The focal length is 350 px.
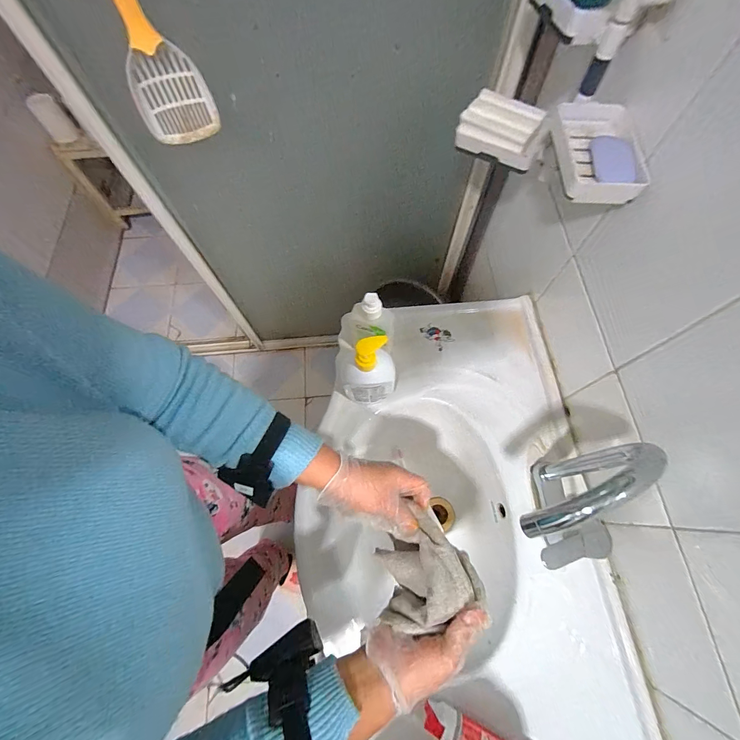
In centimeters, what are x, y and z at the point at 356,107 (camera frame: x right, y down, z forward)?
(-2.7, -51.4, 68.0)

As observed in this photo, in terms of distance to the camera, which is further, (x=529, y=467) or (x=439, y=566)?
(x=529, y=467)

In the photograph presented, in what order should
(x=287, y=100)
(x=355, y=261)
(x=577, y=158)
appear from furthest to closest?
(x=355, y=261) → (x=287, y=100) → (x=577, y=158)

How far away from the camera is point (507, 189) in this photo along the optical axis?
77.1 centimetres

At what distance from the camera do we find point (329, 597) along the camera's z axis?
524 millimetres

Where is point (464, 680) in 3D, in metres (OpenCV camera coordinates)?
(0.137, 0.450, 0.506)

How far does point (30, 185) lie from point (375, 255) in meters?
1.14

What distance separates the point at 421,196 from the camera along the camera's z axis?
917 mm

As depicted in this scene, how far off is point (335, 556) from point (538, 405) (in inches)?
17.04

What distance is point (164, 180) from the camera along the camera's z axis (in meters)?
0.77

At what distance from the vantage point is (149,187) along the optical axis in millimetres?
808

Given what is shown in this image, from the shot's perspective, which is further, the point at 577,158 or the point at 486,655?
the point at 486,655

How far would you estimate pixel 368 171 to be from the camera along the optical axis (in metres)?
0.82

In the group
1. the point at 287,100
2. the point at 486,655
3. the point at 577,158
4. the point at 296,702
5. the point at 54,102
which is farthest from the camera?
the point at 54,102

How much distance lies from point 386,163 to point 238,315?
0.83 m

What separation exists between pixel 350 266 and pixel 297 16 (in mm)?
638

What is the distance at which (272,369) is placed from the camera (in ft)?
5.01

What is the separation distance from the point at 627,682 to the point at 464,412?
489 mm

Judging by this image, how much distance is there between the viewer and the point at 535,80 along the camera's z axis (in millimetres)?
610

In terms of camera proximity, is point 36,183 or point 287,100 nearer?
point 287,100

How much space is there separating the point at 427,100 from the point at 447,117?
0.196 ft

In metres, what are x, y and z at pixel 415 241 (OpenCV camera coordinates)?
(0.139, -0.394, 1.071)

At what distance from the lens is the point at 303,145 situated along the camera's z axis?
2.401 ft
